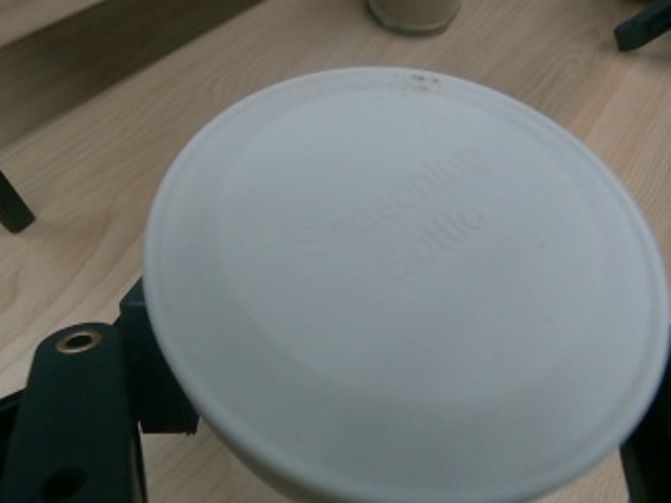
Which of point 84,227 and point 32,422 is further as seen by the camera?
point 84,227

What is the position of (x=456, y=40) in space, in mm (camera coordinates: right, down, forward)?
(78, -137, 298)

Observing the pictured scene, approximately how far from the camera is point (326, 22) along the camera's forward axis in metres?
0.297

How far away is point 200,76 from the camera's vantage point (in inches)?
10.13

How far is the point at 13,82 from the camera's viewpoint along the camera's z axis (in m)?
0.244

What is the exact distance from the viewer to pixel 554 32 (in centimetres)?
31.4

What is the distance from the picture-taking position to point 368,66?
27.5 cm

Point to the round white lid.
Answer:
(401, 283)

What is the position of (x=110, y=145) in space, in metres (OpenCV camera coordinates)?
(-0.113, -0.053, 0.224)

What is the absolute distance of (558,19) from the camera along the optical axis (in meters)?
0.324

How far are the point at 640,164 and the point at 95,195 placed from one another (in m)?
0.280

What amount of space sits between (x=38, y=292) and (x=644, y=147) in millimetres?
312

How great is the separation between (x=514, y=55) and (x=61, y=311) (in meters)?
0.294

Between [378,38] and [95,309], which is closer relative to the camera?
[95,309]

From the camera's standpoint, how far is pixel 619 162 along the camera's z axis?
248 mm

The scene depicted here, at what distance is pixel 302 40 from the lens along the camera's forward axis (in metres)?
0.283

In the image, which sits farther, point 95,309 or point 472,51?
point 472,51

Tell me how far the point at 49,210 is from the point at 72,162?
2.9 cm
